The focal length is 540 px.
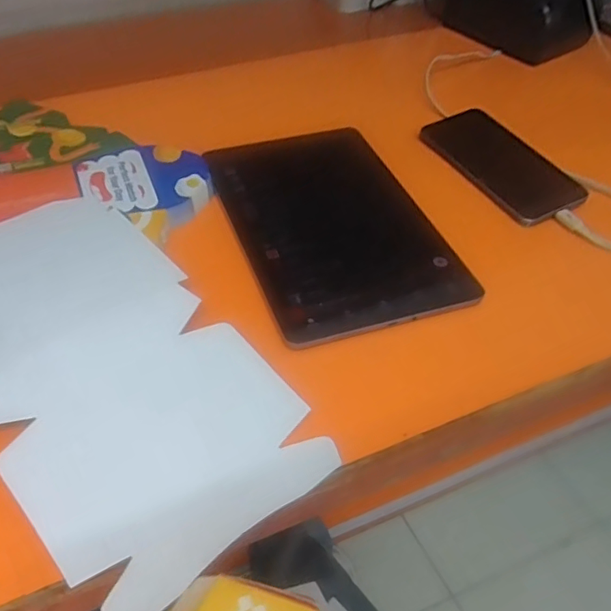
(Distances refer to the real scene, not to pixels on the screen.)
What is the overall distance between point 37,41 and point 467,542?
1.13 m

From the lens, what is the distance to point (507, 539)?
3.493 feet

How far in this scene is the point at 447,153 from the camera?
1.842 feet

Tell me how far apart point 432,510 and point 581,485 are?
0.28 metres

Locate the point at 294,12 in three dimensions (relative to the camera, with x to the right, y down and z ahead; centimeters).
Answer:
(-2.1, -40.1, 82.4)

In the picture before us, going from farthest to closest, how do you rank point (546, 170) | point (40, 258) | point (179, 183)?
point (546, 170)
point (179, 183)
point (40, 258)

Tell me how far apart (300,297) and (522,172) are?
0.26m

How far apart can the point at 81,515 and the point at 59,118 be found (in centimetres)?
40.7

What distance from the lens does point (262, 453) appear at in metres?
0.33

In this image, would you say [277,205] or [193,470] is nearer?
[193,470]

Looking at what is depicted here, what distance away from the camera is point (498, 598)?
1.02 m

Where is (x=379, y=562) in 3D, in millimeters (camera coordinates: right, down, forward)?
(149, 526, 1047)

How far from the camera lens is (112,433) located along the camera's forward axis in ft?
1.07

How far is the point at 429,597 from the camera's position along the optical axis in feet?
3.34

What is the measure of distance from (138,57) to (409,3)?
378 millimetres

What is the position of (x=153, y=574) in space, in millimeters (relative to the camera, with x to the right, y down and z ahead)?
(-86, 152, 279)

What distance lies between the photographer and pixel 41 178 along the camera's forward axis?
0.48m

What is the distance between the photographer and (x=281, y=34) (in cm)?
83.4

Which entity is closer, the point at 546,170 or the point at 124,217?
the point at 124,217

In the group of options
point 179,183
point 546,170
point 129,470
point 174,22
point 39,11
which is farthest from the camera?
point 174,22

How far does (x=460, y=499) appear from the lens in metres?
1.09

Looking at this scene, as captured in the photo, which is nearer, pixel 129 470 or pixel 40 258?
pixel 129 470

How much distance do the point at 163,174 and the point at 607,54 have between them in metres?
0.55
